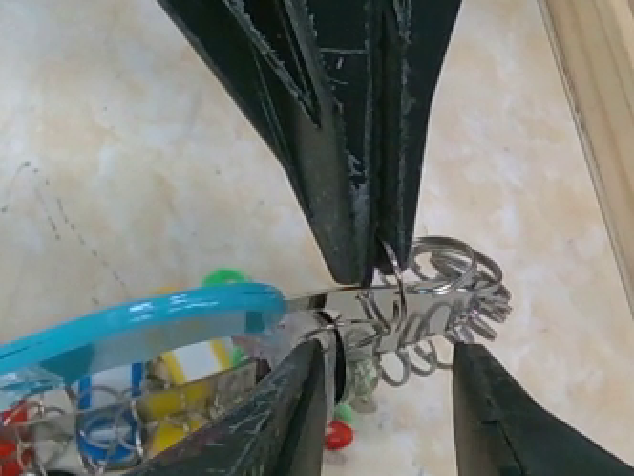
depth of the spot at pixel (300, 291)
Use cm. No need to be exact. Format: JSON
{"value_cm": 33}
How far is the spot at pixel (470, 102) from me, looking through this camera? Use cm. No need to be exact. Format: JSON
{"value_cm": 41}
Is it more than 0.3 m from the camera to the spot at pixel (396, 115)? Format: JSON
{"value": false}
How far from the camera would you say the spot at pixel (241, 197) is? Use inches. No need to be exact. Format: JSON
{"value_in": 13}
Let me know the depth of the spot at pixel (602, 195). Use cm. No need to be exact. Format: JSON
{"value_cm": 42}
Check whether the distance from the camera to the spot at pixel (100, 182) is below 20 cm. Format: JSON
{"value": false}
